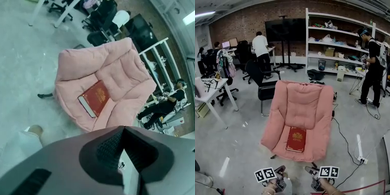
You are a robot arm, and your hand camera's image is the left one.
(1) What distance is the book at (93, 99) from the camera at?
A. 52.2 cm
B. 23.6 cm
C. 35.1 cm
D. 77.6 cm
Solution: A
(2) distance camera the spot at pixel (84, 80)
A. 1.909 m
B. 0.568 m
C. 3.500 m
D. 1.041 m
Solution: B
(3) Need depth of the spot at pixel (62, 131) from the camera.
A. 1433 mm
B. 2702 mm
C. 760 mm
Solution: C
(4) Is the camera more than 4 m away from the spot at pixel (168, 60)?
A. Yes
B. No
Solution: B
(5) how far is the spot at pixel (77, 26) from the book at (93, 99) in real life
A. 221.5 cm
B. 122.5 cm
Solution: A
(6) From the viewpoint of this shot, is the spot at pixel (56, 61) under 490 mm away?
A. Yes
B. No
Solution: B
